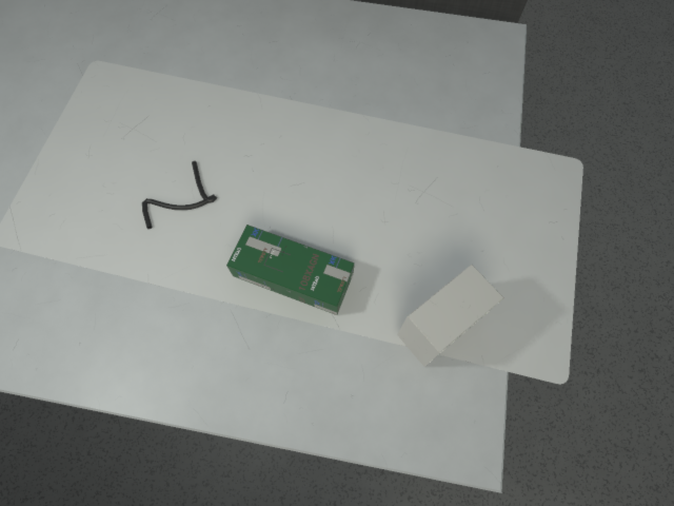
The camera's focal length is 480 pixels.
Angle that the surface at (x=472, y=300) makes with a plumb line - 90 deg
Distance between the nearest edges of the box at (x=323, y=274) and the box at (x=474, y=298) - 66 millimeters
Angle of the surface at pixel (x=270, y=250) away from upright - 90 deg
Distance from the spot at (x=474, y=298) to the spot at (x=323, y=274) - 150 millimeters
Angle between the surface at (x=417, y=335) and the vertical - 1 deg
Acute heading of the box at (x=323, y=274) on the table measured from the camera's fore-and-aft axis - 69 deg
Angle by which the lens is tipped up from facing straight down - 22 deg
